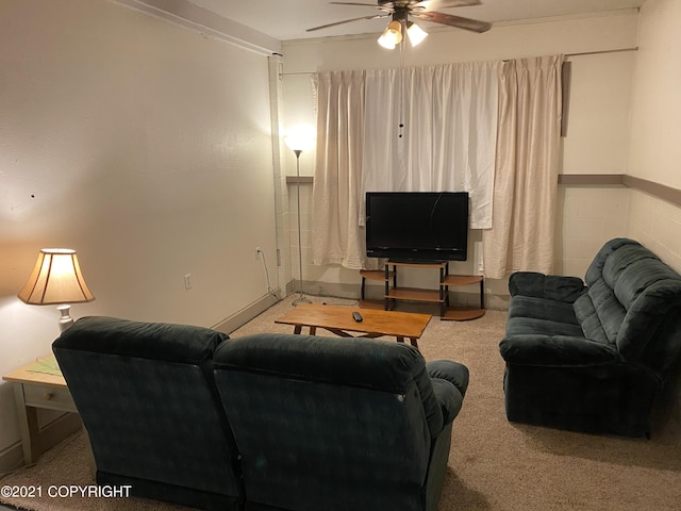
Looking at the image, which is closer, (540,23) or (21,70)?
(21,70)

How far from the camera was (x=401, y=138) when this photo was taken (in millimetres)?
4953

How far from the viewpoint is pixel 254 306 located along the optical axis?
16.3ft

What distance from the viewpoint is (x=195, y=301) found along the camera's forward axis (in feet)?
13.3

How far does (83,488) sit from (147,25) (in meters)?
2.77

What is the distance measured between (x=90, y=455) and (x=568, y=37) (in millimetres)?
4573

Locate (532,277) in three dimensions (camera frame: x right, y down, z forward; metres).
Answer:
(1.49, 0.17, 4.04)

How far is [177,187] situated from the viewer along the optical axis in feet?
12.4

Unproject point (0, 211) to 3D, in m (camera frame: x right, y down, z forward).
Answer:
(-1.63, -0.21, 2.49)

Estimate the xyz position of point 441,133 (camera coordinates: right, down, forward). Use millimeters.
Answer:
(933, -1131, 4820)

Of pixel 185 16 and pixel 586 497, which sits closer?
pixel 586 497

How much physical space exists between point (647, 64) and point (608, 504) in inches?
127

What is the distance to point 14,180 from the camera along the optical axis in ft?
8.35

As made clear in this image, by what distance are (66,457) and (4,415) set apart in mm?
368

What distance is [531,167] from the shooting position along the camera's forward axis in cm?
457

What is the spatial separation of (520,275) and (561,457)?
172 centimetres

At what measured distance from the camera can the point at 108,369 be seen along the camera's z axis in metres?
1.99

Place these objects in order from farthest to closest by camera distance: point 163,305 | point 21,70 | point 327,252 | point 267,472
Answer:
point 327,252
point 163,305
point 21,70
point 267,472

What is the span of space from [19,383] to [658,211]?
395 centimetres

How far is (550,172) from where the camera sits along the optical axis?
14.9 feet

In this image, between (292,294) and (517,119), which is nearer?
(517,119)

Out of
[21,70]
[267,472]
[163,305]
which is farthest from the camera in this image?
[163,305]

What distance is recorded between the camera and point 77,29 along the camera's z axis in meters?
2.87
